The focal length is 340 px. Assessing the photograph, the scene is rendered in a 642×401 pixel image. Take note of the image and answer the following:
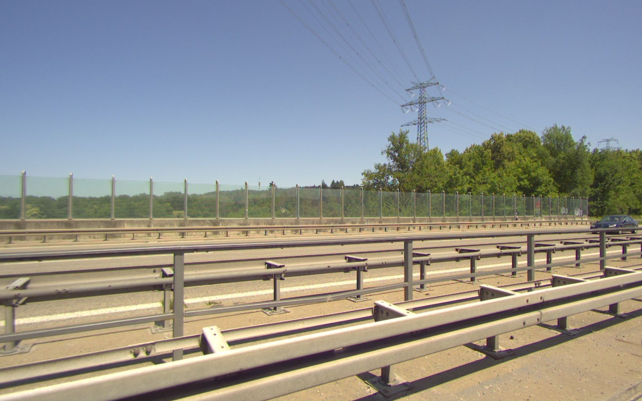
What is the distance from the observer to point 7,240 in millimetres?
17171

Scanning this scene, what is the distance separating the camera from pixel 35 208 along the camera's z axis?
60.9 ft

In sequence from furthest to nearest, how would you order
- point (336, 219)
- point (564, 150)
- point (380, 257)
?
1. point (564, 150)
2. point (336, 219)
3. point (380, 257)

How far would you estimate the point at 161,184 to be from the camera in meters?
21.7

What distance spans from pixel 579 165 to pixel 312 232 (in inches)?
1829

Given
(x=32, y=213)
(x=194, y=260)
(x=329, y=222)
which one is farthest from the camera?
(x=329, y=222)

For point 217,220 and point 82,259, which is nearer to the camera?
point 82,259

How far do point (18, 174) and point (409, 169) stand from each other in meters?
49.5

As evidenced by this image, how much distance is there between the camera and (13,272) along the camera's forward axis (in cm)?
857

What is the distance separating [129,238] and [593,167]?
6708 cm

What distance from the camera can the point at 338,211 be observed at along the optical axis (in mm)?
28388

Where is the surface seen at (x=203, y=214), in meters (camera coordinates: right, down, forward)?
(-7.75, 0.89, 22.75)

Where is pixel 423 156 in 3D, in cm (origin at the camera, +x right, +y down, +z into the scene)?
(2018, -840, 6779)

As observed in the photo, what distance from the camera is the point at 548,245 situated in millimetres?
7716

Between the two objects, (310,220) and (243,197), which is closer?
(243,197)

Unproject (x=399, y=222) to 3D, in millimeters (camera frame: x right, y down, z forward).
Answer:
(6738, 1854, 29621)

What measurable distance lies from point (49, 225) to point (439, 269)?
20.2 m

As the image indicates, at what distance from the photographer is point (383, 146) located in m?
63.8

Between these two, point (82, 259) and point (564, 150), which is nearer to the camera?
point (82, 259)

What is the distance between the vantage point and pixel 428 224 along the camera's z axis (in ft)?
105

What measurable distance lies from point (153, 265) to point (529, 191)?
167ft

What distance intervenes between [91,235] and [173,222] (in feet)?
14.0

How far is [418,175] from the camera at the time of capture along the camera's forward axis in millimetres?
57150
